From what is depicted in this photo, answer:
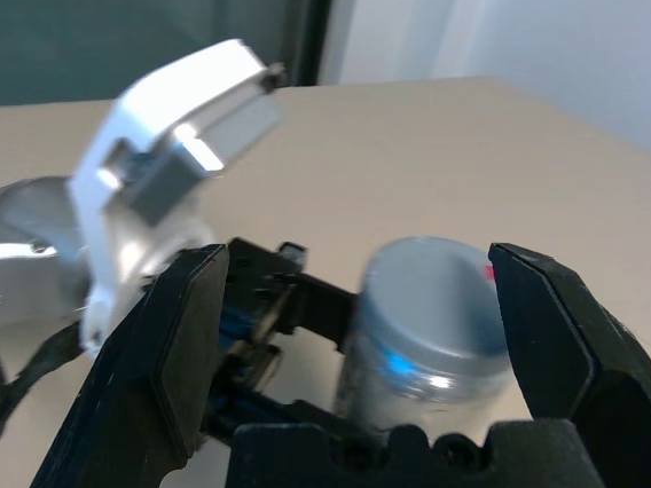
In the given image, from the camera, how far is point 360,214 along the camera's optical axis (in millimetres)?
545

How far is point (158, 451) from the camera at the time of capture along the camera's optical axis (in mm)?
84

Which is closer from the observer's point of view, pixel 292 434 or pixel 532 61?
pixel 292 434

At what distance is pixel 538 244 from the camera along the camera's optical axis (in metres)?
0.566

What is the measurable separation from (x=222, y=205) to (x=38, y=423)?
0.285 metres

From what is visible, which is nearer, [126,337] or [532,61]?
[126,337]

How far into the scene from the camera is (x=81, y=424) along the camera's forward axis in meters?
0.070

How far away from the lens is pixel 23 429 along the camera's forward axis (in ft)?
0.897

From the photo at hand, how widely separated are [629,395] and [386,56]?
1140 mm

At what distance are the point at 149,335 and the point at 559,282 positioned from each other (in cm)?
8.4

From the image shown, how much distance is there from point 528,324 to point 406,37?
110.9 centimetres

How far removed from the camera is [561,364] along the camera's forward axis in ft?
0.287

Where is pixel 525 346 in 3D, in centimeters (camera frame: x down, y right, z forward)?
(2.3, 4.5, 10.3)

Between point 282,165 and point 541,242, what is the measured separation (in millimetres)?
349

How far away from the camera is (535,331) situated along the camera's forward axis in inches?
3.89

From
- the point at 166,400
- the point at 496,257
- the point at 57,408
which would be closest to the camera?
the point at 166,400

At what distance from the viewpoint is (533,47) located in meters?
0.939

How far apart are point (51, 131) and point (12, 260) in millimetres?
438

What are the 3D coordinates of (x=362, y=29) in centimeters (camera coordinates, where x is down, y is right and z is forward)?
(-50.9, 8.8, 105.5)

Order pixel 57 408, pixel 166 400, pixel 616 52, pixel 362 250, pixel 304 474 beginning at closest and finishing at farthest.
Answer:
pixel 304 474 < pixel 166 400 < pixel 57 408 < pixel 362 250 < pixel 616 52

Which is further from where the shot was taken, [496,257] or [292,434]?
[496,257]

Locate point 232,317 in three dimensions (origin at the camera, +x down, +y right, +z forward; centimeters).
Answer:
(2.9, -3.7, 17.8)

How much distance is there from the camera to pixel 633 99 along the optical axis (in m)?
0.824
